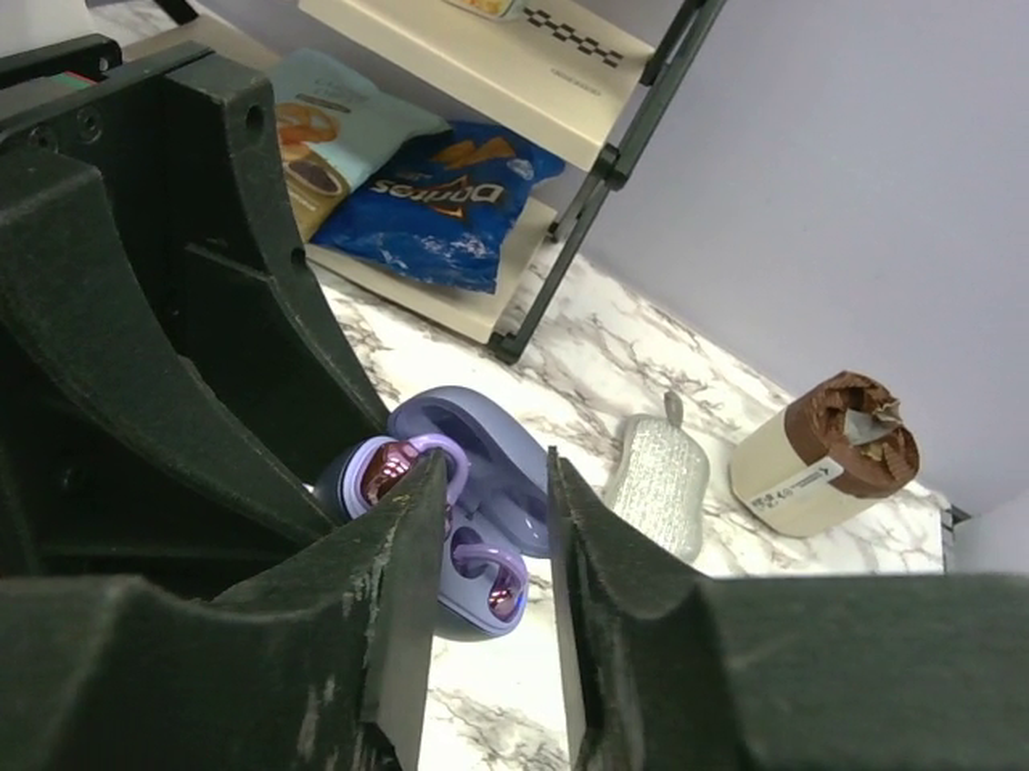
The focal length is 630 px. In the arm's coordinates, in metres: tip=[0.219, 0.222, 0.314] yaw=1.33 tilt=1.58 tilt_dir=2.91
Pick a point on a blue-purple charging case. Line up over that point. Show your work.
Blue-purple charging case: at (502, 505)
Where the gripper would land: (491, 475)
Error right in the picture ≈ 0.008 m
Error up in the picture ≈ 0.002 m
Picture right, in the arm's axes = (cos(yaw), sin(yaw)) = (cos(1.33), sin(1.33)) = (0.238, 0.971)
Picture up, in the arm's axes = (-sin(yaw), cos(yaw)) = (-0.971, 0.238)
Move = error right * picture right + error up * picture up = 0.008 * (0.238, 0.971) + 0.002 * (-0.971, 0.238) = (0.000, 0.008) m
Goal = tip + move = (0.219, 0.222) + (0.000, 0.008) = (0.219, 0.230) m
Distance to move = sqrt(0.000^2 + 0.008^2) = 0.008 m
Lined up already (within 0.02 m)? 0.008 < 0.02, so yes
